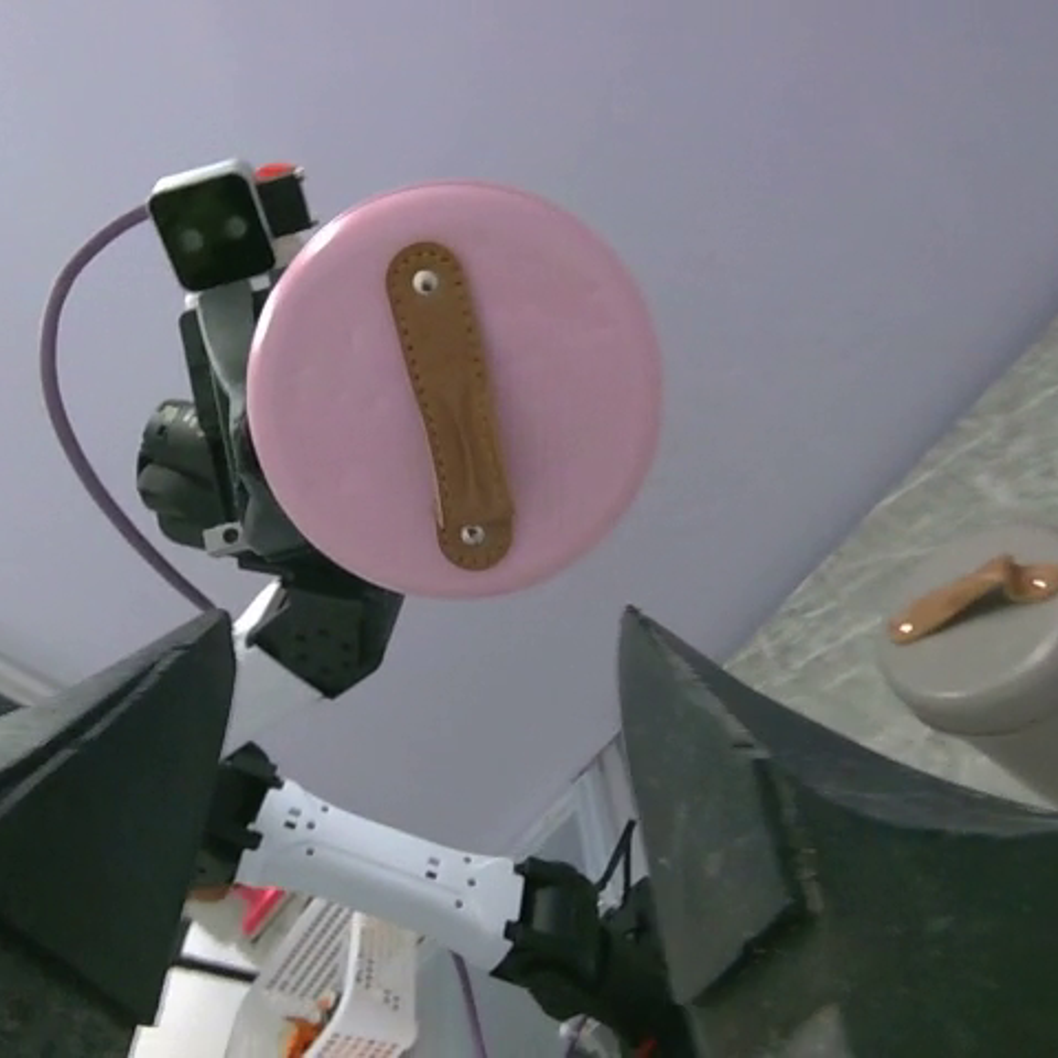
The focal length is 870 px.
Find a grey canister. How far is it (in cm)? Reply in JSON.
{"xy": [1032, 682], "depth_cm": 35.7}
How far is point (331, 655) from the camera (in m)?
0.437
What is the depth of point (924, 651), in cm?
40.9
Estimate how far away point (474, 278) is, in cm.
21.0
